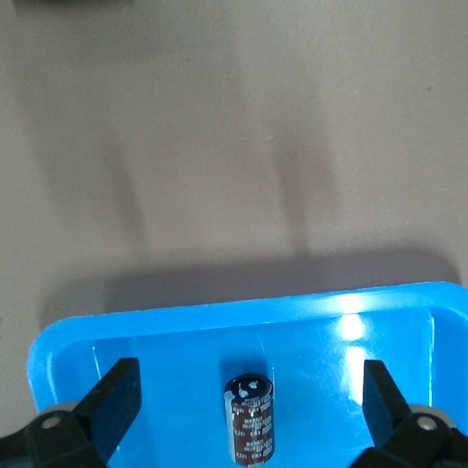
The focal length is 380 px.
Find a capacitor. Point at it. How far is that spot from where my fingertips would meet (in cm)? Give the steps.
Where the fingertips would meet: pixel (251, 381), depth ≈ 16.4 cm
Capacitor: pixel (253, 414), depth ≈ 21.7 cm
Ahead = object depth − fingertip depth = 21.7 − 16.4 = 5.3 cm
Right of the fingertips ≈ -0.2 cm
Down from the fingertips ≈ 4.0 cm
Straight-line distance = √(ahead² + right² + down²) = √(5.3² + (-0.2)² + 4.0²) = 6.6 cm
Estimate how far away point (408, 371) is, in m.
0.244
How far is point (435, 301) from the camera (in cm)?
20.0
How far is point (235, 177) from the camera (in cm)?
21.6
